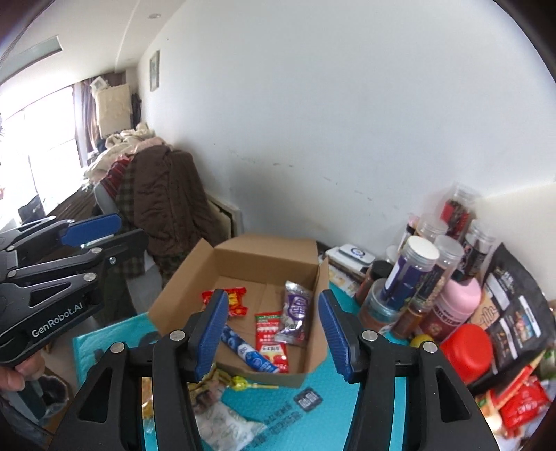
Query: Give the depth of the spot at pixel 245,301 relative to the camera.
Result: roughly 17.6 inches
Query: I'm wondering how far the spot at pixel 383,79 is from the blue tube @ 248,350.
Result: roughly 24.0 inches
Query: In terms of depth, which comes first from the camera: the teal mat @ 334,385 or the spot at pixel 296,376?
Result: the spot at pixel 296,376
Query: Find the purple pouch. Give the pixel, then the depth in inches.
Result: 295,311, 14.9 inches
